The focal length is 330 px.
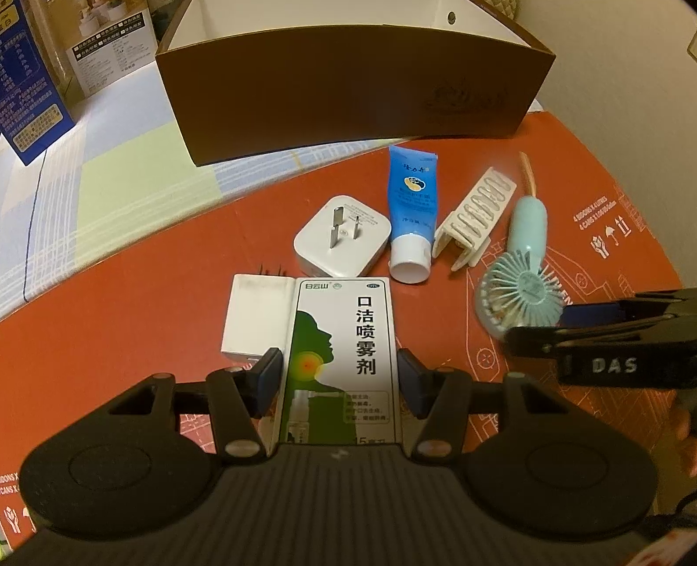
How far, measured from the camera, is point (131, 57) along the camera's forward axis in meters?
0.302

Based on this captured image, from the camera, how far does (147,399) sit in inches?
3.05

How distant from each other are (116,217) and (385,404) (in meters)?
0.262

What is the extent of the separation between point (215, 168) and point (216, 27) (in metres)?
0.249

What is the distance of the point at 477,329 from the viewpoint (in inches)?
8.54

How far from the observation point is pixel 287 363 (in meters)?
0.143

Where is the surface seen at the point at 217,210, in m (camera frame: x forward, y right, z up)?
(0.241, -0.104, 0.057)

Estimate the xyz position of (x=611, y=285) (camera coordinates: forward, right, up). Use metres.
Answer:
(0.242, 0.256, -0.004)

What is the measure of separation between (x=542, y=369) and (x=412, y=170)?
19.4 cm

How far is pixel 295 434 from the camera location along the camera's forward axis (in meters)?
0.121

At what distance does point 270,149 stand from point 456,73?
0.569 feet

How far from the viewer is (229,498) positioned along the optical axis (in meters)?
0.045

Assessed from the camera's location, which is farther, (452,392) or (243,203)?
(243,203)

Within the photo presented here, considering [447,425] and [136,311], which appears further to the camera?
[136,311]

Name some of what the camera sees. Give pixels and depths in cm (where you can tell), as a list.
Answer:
- blue carton [28, 85]
- white charger [256, 322]: 18.2 cm
- large open brown cardboard box [348, 93]: 22.5 cm
- blue tube [412, 216]: 22.7 cm
- red cardboard [150, 269]: 21.5 cm
- cream clip [475, 216]: 20.6 cm

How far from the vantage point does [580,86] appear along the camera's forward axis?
0.590 metres

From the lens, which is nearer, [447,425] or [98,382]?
[447,425]

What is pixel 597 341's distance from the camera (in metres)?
0.118
